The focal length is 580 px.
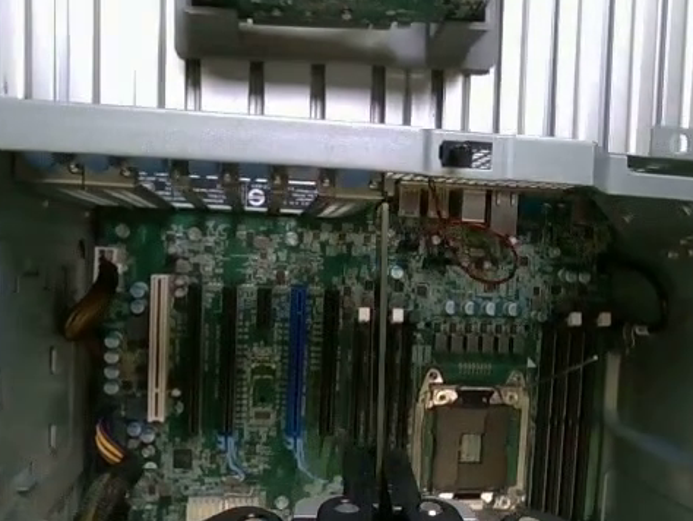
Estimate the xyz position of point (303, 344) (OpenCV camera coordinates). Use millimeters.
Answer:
(-26, 51, 346)

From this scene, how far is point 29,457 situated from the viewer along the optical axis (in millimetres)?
251

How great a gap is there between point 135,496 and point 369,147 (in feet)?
0.873

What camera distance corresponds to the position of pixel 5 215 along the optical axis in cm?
22.3

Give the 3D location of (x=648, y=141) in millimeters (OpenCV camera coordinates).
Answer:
(212, -83, 416)

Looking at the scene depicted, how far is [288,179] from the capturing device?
0.795 ft

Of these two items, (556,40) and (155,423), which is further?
(556,40)

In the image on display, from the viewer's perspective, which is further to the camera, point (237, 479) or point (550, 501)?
point (550, 501)

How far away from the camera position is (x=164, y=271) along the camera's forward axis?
0.344 metres

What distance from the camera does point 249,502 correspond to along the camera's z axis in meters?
0.342

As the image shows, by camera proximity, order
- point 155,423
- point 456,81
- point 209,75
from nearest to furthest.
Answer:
point 155,423 < point 209,75 < point 456,81

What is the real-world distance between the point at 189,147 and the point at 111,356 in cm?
18.3

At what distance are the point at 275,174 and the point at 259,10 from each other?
0.155 m

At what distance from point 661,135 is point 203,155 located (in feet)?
1.156

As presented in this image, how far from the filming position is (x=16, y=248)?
0.774 feet

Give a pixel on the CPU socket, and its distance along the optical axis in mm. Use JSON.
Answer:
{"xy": [468, 441], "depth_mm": 370}

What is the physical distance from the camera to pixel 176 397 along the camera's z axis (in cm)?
34.2

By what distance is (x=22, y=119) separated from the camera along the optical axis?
0.190 meters

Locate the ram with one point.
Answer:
[383, 322]
